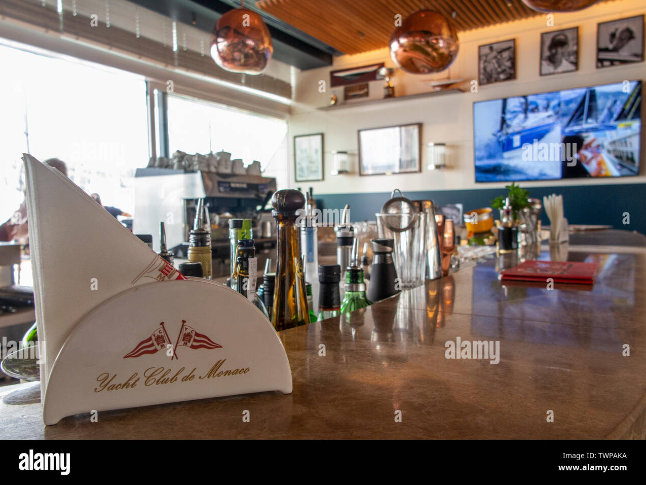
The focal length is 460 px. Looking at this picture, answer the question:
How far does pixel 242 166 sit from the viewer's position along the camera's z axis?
4.27 metres

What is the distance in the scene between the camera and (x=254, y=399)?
50 centimetres

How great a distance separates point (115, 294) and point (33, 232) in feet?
0.30

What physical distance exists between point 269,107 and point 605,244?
19.0 ft

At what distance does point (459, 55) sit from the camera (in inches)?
247

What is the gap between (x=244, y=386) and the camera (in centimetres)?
49

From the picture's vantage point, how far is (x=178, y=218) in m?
3.78

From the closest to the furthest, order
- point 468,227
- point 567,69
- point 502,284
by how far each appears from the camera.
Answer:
point 502,284
point 468,227
point 567,69

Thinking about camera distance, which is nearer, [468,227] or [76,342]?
[76,342]

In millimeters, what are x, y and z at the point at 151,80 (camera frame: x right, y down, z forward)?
(-2043, -1931, 5538)

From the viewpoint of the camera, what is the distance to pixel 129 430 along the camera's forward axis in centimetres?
42

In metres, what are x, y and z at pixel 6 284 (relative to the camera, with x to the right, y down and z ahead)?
(-1.48, 0.20, 2.18)

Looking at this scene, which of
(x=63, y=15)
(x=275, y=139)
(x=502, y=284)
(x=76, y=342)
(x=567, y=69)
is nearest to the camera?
(x=76, y=342)

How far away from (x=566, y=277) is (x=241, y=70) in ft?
6.93

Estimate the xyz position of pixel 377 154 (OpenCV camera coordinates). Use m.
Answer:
(0.82, -1.32, 7.02)

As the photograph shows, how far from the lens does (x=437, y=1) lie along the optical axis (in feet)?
16.0

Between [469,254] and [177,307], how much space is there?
79.8 inches

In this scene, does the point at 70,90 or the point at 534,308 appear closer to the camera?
the point at 534,308

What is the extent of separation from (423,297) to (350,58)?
681 cm

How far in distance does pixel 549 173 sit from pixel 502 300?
535 cm

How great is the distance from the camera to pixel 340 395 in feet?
1.65

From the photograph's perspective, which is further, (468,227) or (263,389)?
(468,227)

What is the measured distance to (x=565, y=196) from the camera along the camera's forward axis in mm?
5744
